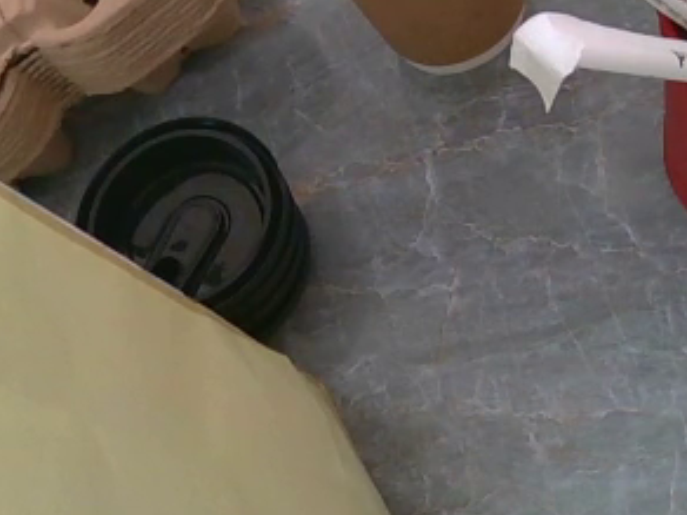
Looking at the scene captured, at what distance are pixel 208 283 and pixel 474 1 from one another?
0.493 feet

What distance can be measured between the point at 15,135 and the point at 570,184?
24.2 centimetres

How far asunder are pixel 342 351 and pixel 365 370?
0.01m

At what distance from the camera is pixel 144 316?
9.12 inches

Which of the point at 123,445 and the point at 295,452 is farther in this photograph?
the point at 295,452

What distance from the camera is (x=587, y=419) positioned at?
0.35 metres

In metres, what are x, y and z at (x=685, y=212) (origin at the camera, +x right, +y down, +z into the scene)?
(0.129, -0.017, 0.361)

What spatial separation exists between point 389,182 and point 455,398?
100 mm

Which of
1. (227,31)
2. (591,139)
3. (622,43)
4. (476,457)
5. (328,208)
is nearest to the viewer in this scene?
(622,43)

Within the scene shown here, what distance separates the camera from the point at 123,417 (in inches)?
7.36

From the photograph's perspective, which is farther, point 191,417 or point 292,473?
point 292,473

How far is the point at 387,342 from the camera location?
15.02 inches

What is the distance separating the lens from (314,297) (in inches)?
15.69

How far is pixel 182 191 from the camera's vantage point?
392mm

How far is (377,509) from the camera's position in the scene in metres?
0.34

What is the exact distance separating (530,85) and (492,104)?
0.057ft

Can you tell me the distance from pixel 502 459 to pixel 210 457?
6.45 inches

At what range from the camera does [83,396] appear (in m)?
0.17

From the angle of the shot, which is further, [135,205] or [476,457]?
[135,205]

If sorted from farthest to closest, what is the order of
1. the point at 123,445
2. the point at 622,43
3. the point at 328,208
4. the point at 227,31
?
1. the point at 227,31
2. the point at 328,208
3. the point at 622,43
4. the point at 123,445

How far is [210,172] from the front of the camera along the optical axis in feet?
1.28

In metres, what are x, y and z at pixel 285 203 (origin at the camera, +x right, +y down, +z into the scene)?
(-0.023, -0.021, 0.360)

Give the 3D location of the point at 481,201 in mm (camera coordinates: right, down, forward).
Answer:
(56, -23, 389)
